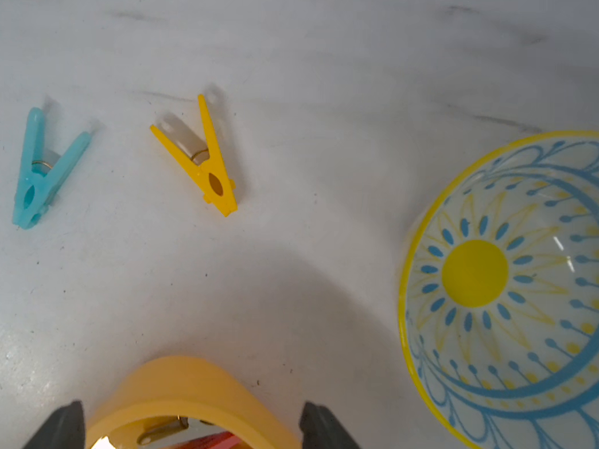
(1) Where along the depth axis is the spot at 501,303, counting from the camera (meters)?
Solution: 0.228
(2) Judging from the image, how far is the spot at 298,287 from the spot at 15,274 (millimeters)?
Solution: 151
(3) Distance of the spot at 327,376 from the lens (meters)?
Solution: 0.220
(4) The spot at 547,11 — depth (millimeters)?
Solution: 224
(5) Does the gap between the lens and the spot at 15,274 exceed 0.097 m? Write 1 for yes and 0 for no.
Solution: 1
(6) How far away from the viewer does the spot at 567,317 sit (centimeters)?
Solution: 22.5
